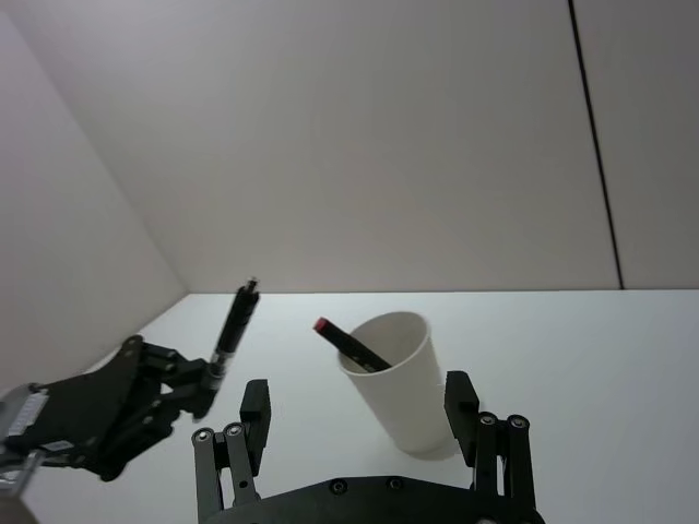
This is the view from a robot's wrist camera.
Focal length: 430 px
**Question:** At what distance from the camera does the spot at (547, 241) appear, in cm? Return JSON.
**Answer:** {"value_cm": 49.8}

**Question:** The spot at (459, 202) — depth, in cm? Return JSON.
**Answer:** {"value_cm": 53.5}

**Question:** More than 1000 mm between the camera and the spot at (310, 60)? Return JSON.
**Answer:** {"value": false}

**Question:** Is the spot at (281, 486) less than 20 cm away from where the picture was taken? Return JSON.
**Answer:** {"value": false}

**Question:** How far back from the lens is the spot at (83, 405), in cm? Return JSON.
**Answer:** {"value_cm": 27.7}

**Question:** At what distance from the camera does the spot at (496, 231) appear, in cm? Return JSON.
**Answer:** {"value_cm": 52.8}

